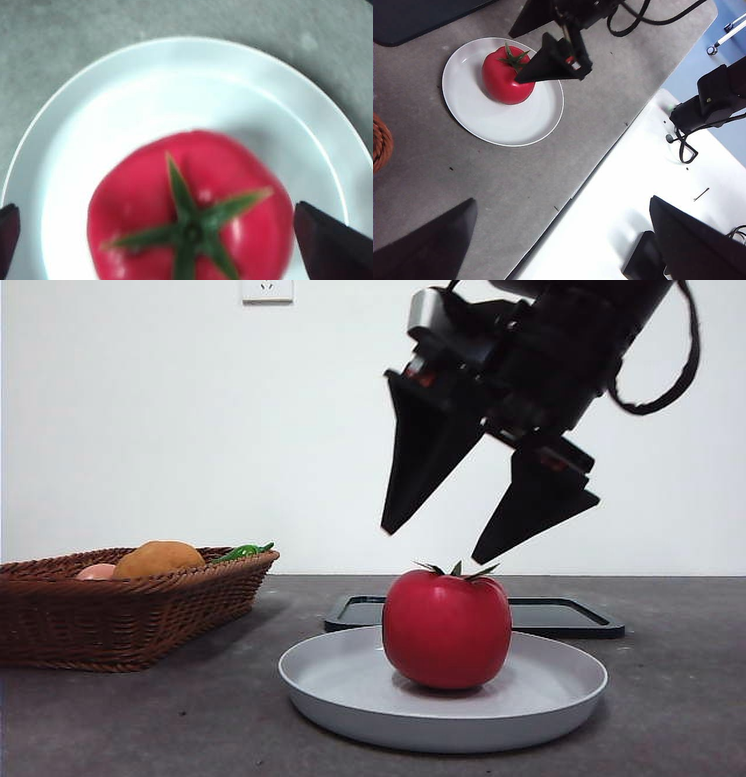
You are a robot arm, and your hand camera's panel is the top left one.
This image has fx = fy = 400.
Would you say the glossy red tomato at [189, 227] is left or right of the gripper? right
How distant is the pale round plate at [132, 102] from the gripper fingertips? 10.3 cm
Measured only along the gripper's pointing direction, how far away from the fingertips is the glossy red tomato at [189, 227]? 1.1 cm
Determine, in the wrist camera frame, whether the TCP must shift up or down to point straight at the glossy red tomato at [189, 227]. down
